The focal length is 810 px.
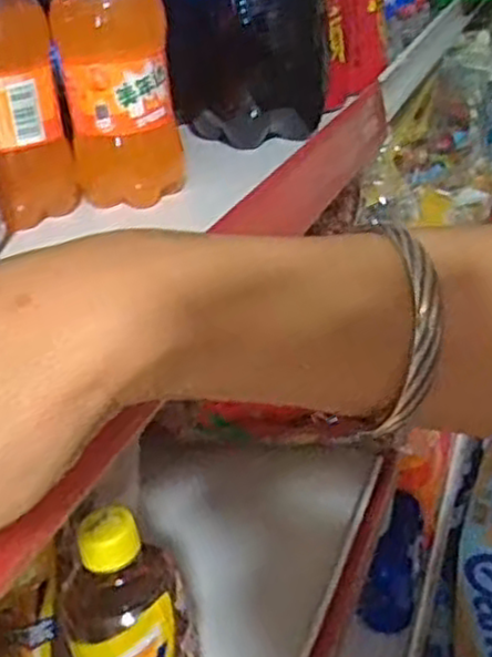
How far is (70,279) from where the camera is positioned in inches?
7.09

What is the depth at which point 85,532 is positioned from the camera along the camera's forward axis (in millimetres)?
432

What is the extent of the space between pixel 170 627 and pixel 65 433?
28.8 cm

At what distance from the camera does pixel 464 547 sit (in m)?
1.445

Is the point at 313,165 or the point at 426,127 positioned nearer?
the point at 313,165

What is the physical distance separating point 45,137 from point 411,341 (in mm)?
293

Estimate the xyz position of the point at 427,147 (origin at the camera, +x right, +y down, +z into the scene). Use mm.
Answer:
(214, -214, 939)

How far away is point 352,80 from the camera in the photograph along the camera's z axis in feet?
2.086

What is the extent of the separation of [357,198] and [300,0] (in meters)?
0.336

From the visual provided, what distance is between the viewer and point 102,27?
416mm

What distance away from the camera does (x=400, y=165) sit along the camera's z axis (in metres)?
0.935

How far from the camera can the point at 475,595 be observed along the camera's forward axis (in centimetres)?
147.2

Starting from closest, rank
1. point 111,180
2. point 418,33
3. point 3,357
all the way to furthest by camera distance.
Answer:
point 3,357 → point 111,180 → point 418,33

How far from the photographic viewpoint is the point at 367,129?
1.864 ft

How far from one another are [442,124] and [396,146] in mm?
79

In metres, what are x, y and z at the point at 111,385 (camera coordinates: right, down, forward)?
(-0.029, 0.012, 0.179)

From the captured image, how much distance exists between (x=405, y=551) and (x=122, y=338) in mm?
882

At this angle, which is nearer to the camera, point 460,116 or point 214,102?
point 214,102

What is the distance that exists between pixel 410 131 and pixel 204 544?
51.7 cm

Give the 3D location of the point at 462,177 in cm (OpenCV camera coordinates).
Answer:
(28.3, -19.7, 103.8)

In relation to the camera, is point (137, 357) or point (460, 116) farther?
point (460, 116)

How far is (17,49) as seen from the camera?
16.45 inches

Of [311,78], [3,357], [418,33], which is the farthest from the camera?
[418,33]
